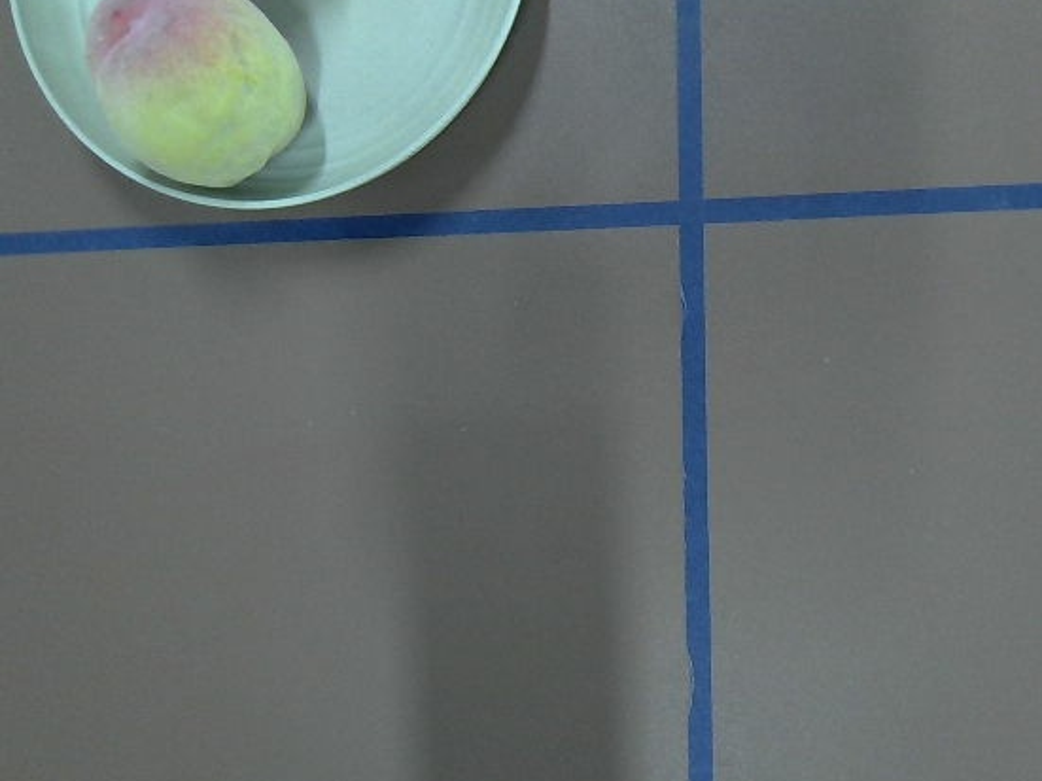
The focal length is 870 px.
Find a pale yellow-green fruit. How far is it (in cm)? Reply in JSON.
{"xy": [195, 74], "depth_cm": 31.2}
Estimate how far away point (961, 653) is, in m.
0.351
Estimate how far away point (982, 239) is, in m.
0.350
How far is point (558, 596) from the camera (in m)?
0.370
